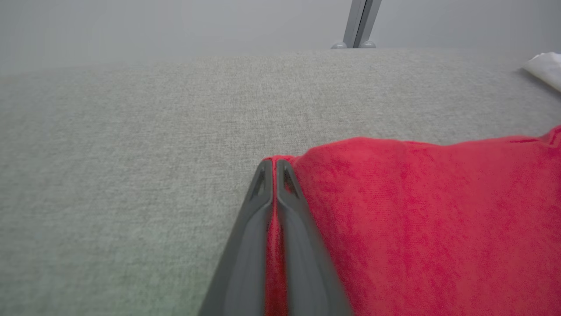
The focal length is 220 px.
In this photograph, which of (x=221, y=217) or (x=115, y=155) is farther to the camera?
(x=115, y=155)

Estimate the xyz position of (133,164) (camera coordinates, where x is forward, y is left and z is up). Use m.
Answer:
(0.114, 0.080, -0.007)

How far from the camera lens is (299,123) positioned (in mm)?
135

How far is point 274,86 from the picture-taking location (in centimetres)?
16.3

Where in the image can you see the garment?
(417, 219)

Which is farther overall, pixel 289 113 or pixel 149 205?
pixel 289 113

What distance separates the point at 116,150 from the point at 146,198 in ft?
0.141

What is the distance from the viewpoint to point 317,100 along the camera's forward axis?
0.493ft

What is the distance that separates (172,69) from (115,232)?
142 mm

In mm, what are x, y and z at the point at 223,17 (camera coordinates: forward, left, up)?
(433, 119, 270)

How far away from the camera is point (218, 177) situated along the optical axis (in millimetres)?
109

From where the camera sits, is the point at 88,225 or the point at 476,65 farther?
the point at 476,65

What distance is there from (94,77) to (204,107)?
117 millimetres

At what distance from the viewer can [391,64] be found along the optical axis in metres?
0.186

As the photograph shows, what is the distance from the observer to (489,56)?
204 mm

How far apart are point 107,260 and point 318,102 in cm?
13.9

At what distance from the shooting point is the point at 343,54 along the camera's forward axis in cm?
19.9

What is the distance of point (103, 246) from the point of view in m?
0.086
